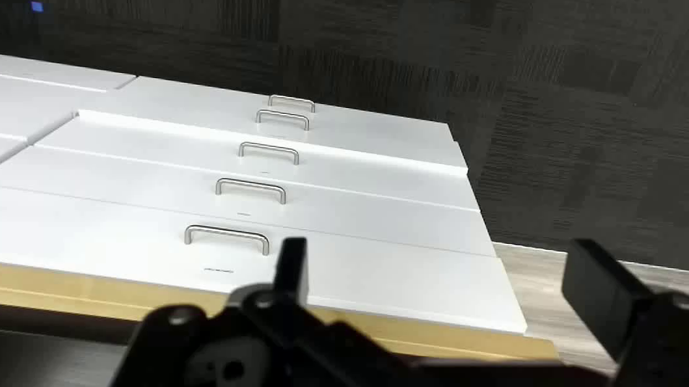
the spot at (322, 230) depth estimate: 27.5 inches
the spot at (351, 84) z-depth: 51.5 inches
estimated depth of the spot at (73, 204): 26.1 inches
